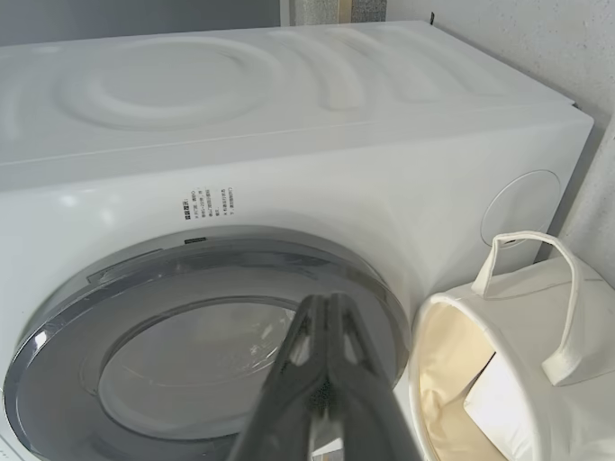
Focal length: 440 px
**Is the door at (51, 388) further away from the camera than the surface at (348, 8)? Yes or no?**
no

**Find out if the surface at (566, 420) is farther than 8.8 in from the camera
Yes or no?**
yes

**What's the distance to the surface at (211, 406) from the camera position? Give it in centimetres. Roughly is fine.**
67 cm

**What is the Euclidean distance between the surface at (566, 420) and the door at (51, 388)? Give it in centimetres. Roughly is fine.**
53 cm

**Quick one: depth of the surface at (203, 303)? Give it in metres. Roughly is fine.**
0.50 m

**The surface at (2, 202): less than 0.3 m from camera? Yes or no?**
no

